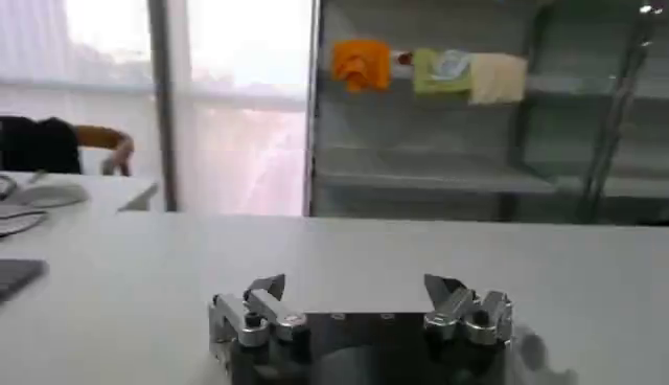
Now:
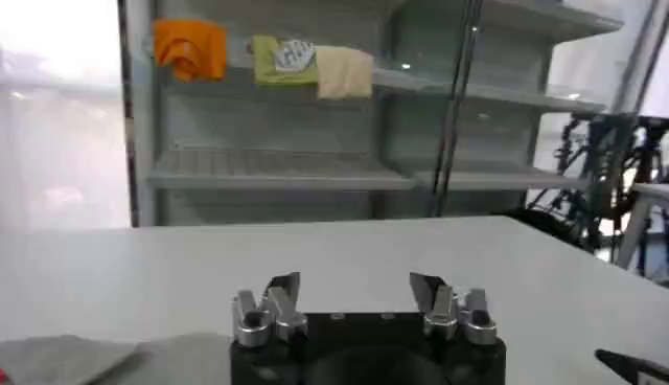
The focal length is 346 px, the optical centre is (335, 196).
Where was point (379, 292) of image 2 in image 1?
[602, 287]
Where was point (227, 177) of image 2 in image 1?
[381, 176]
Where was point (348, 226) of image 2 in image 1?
[535, 227]
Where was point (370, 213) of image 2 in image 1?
[499, 215]
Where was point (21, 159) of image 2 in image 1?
[203, 157]
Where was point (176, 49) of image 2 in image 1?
[350, 65]
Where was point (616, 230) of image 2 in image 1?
out of view
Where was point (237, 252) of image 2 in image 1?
[456, 243]
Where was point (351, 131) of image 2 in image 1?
[485, 133]
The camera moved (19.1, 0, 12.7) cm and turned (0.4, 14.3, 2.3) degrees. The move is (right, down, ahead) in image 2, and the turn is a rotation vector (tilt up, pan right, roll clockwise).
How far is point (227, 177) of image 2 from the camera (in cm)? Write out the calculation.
Same point in image 1: (381, 176)
Lens distortion: small
Corrected for the turn = (381, 176) rotated by (-0.4, -14.3, -2.3) degrees = (293, 178)
Parallax in x = 293 − 227 = 66 px
Pixels from centre = 293 − 335 = -42 px
Depth = (focal length × move right − pixels from centre × move ahead) / parallax = (346 × 19.1 − (-42) × 12.7) / 66 = (6608.6 − (-533.4)) / 66 = 7142 / 66 = 108.2 cm
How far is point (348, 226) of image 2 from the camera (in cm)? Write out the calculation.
Same point in image 1: (535, 227)
Lens distortion: small
Corrected for the turn = (535, 227) rotated by (-0.4, -14.3, -2.3) degrees = (434, 221)
Parallax in x = 434 − 348 = 86 px
Pixels from centre = 434 − 335 = 99 px
Depth = (focal length × move right − pixels from centre × move ahead) / parallax = (346 × 19.1 − 99 × 12.7) / 86 = (6608.6 − 1257.3) / 86 = 5351.3 / 86 = 62.2 cm
